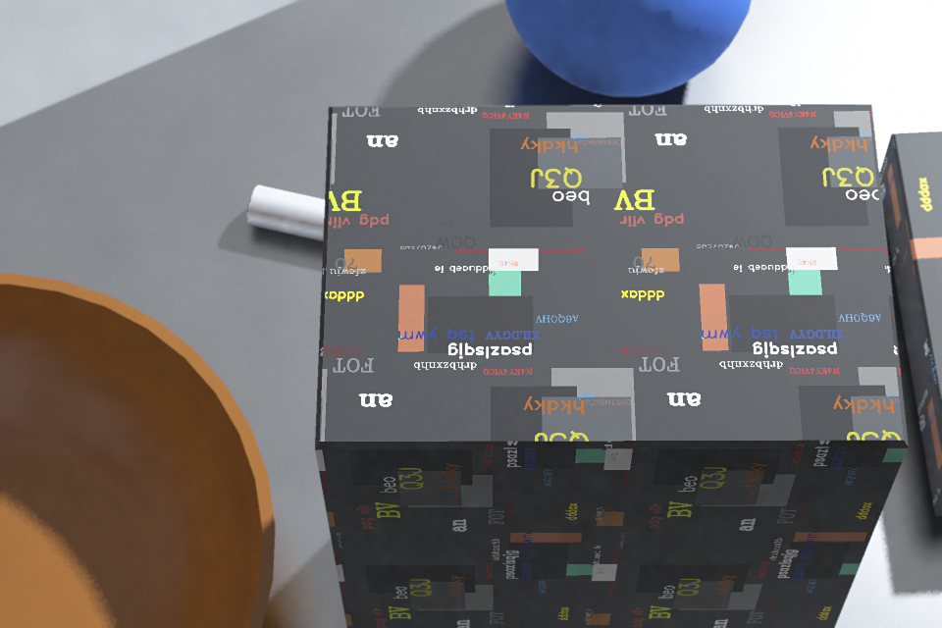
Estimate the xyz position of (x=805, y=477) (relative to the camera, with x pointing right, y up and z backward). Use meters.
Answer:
(0.055, -0.027, -0.352)

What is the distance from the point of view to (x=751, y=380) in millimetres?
346

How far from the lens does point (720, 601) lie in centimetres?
40.3

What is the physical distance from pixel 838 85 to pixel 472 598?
23.4 cm

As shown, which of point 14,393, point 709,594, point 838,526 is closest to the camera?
point 838,526

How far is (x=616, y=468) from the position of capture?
34.9 cm

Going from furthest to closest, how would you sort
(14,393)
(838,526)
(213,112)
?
(213,112) → (14,393) → (838,526)

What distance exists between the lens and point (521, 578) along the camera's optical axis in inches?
15.44

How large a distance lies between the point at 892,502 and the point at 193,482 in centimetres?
17.0

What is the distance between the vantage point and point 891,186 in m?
0.548

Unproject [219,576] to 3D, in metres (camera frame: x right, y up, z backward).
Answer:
(-0.058, -0.061, -0.494)

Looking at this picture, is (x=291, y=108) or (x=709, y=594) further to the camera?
(x=291, y=108)

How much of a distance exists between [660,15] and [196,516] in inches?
6.60

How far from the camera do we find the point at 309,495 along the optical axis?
523 millimetres

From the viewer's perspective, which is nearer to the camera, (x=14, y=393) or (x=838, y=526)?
(x=838, y=526)

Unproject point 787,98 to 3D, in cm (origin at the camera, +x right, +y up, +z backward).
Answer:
(8.6, 5.8, -57.7)

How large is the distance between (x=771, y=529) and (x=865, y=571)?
0.149 m

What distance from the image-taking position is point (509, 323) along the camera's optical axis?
13.84 inches

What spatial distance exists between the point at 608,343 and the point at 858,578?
186 millimetres

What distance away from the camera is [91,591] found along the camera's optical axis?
50.7 centimetres

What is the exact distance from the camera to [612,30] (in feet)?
1.742

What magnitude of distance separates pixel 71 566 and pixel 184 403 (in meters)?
0.049
